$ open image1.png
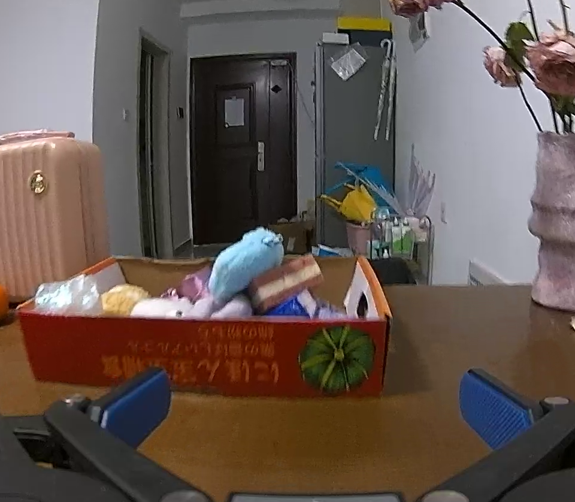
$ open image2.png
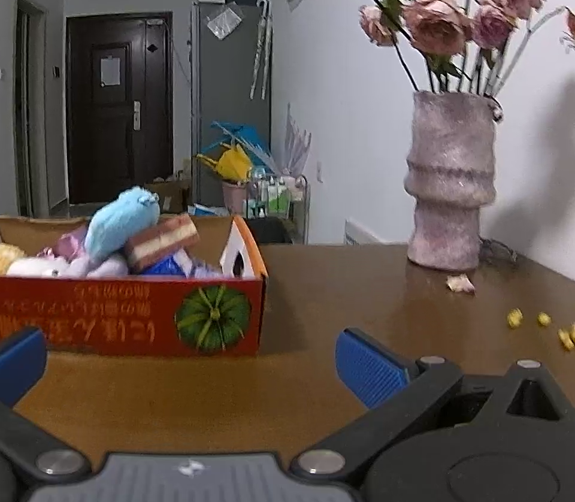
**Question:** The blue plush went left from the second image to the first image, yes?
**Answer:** no

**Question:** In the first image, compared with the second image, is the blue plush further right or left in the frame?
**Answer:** right

